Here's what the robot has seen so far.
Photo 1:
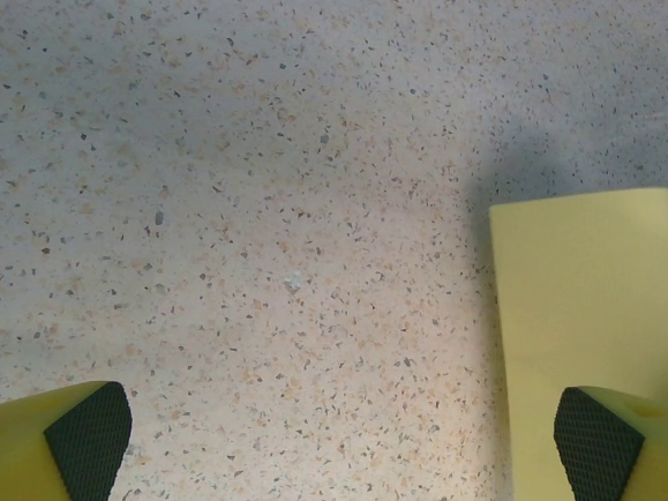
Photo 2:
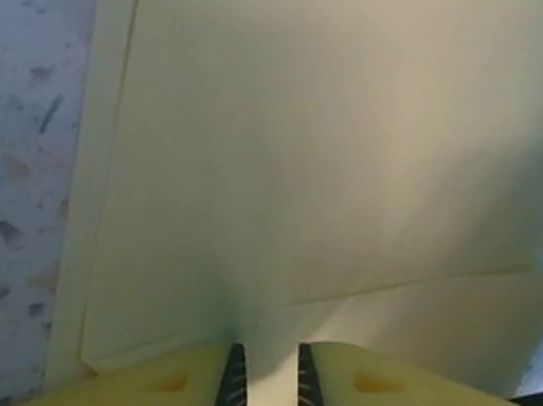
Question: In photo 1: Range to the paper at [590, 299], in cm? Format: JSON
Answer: {"value_cm": 22.0}

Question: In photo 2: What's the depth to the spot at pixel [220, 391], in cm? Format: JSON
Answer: {"value_cm": 7.9}

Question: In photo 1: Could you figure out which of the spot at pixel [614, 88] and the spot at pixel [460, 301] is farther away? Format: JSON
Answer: {"value": "spot at pixel [614, 88]"}

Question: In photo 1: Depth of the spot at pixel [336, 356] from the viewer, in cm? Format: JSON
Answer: {"value_cm": 21.2}

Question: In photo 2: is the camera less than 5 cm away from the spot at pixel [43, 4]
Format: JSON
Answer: {"value": false}

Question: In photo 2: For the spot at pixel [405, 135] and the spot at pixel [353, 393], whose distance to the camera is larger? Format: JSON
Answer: {"value": "spot at pixel [405, 135]"}

